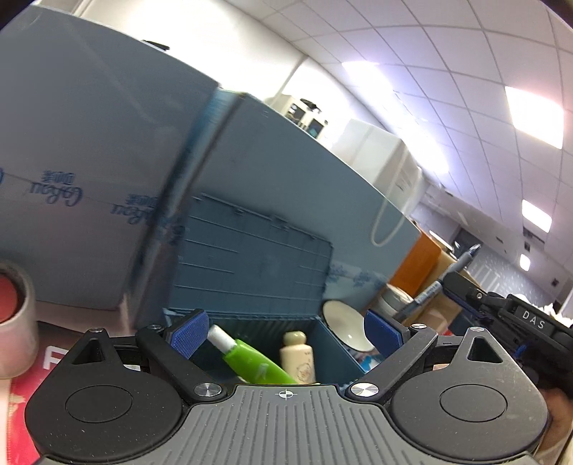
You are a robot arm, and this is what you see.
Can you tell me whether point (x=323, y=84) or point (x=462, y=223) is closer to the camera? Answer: Point (x=323, y=84).
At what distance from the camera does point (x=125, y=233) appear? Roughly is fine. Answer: Approximately 0.2 m.
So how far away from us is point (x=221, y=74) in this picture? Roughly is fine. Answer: Approximately 3.0 m.
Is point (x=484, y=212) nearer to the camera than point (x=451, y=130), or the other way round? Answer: Point (x=451, y=130).
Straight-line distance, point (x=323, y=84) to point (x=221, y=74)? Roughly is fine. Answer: Approximately 1.6 m.
